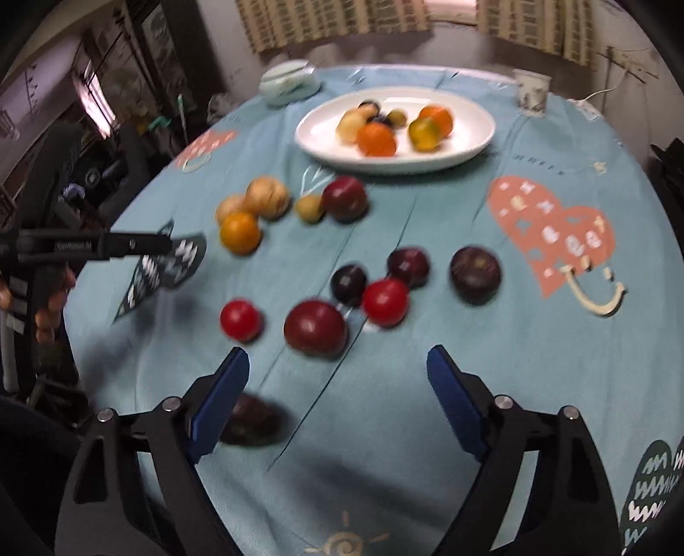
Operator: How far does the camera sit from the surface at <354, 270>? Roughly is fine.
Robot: Approximately 18 centimetres
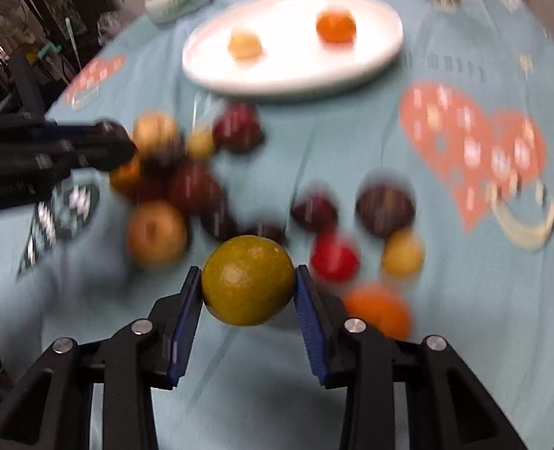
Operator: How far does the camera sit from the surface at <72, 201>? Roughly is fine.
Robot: Approximately 24 centimetres
